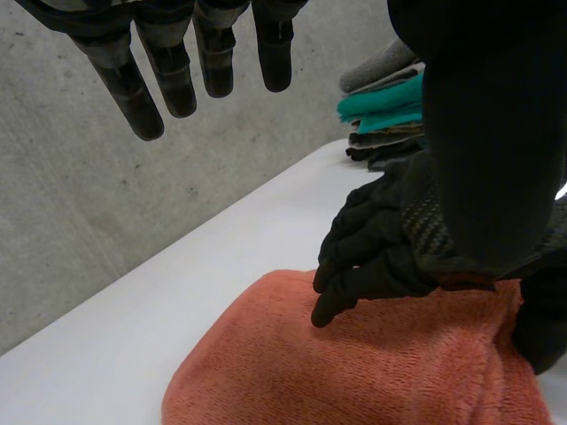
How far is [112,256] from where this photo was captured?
0.643m

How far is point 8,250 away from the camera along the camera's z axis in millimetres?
544

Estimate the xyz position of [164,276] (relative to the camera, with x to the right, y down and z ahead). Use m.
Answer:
(-0.194, 0.099, 0.561)

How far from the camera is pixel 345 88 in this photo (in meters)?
0.645

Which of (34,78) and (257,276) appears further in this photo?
(34,78)

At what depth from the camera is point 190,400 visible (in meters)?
0.259

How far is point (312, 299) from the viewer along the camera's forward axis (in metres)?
0.298

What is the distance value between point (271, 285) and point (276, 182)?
501 millimetres

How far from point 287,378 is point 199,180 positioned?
0.569 meters

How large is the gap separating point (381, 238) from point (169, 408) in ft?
0.667

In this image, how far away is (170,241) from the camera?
0.712m

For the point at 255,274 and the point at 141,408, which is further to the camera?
the point at 255,274

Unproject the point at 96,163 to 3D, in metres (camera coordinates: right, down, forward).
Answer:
(-0.337, -0.093, 0.619)

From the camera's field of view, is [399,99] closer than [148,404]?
No

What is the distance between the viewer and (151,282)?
56.0 centimetres

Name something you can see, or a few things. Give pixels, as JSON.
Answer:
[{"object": "towel", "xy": [373, 372]}]

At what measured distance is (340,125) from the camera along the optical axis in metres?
1.027

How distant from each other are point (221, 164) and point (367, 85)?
35.5cm
